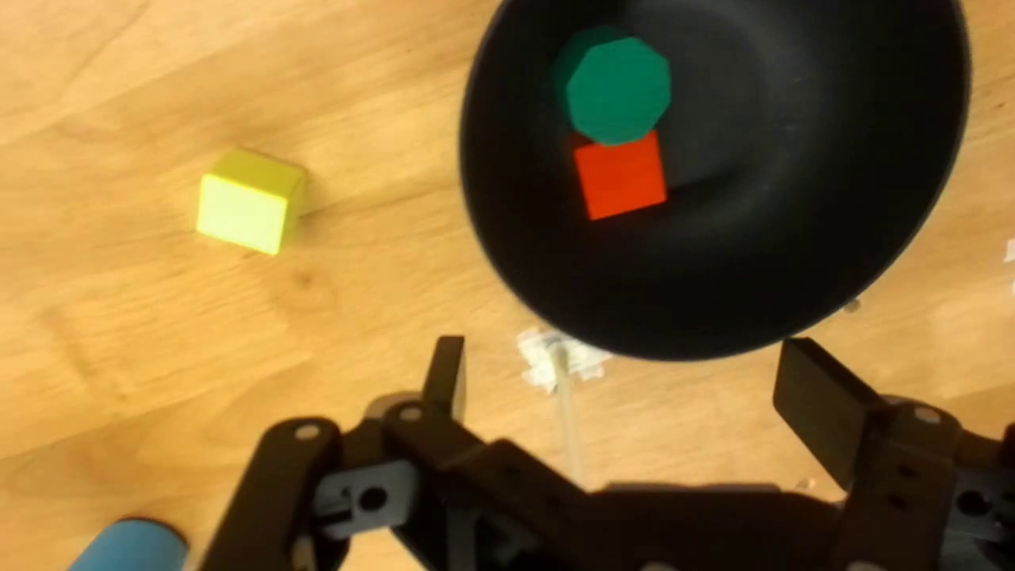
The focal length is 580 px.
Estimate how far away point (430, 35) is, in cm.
24.1
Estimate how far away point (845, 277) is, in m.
0.227
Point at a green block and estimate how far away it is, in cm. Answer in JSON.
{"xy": [611, 72], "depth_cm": 20.7}
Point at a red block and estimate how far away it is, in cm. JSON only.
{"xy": [618, 169], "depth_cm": 23.7}
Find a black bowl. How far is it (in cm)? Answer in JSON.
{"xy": [812, 124], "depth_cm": 24.7}
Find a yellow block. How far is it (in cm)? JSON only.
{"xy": [251, 185], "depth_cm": 24.7}
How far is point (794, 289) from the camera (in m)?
0.240
